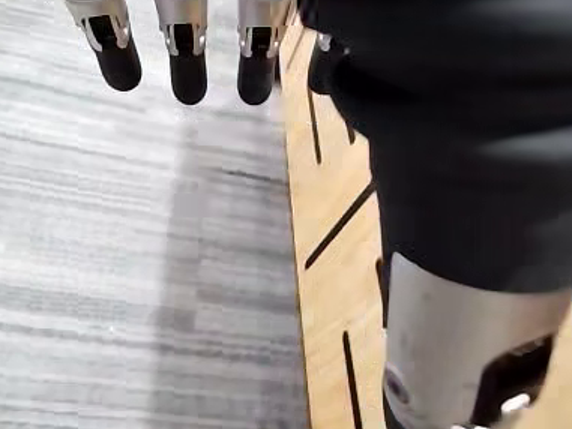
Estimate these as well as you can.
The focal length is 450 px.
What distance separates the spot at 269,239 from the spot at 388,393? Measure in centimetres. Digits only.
67.2
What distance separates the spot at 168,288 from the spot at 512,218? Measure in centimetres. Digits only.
64.0
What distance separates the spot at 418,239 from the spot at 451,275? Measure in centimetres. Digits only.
0.8
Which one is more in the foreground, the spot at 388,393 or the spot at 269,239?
spot at 388,393
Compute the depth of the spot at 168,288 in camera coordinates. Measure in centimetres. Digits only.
66.4
